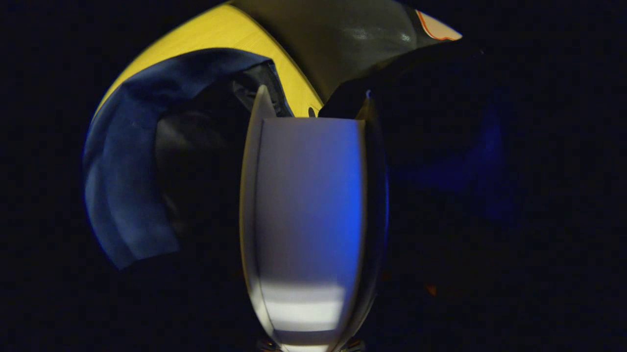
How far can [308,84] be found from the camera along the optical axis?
397 millimetres

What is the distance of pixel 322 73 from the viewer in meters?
0.341

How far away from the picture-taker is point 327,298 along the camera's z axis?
0.055 metres
